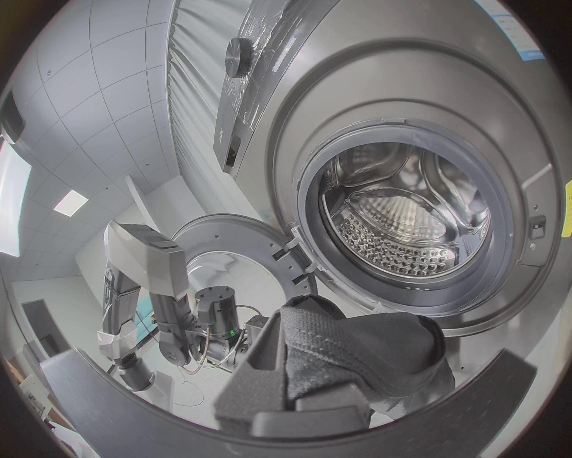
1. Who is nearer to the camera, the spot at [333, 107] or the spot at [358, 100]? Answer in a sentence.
The spot at [358, 100] is the nearer one.
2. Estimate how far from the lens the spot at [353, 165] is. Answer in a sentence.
I'd estimate 45.7 centimetres.
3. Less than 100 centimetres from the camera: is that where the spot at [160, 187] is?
no
